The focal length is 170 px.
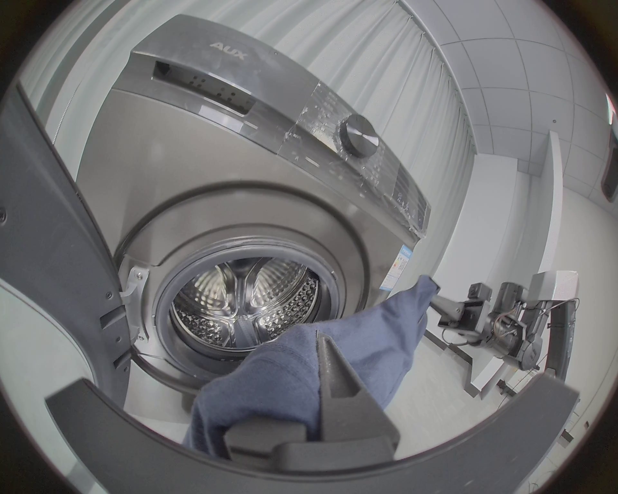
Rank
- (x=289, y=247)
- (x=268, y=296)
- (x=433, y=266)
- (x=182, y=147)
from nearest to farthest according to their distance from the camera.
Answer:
(x=182, y=147)
(x=289, y=247)
(x=268, y=296)
(x=433, y=266)

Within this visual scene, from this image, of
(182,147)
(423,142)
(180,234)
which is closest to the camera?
(182,147)

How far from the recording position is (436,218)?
149.6 cm

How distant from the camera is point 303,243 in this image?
0.764ft

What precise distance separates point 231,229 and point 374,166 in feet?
0.701

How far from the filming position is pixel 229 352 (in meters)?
0.329

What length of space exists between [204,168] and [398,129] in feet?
4.134

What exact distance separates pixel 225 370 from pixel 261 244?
11.67 inches

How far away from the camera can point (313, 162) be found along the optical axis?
184mm

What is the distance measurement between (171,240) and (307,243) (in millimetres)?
173

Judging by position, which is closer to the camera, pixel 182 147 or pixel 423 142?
pixel 182 147

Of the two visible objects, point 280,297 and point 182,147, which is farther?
point 280,297

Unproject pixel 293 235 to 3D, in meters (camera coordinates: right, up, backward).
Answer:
(-0.021, 0.014, -0.223)

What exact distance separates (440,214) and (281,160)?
199.9cm

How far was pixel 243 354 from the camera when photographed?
0.341m

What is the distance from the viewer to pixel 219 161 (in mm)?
143

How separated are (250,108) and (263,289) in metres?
0.523

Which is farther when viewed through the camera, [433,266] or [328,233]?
[433,266]

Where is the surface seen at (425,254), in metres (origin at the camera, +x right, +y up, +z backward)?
(1.293, -0.098, -1.641)

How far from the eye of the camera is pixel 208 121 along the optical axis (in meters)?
0.122

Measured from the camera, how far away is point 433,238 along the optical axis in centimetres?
160.5

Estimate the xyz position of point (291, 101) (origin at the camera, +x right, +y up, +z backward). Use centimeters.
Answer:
(-1.9, 15.4, -14.3)

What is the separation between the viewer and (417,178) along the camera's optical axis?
1144mm
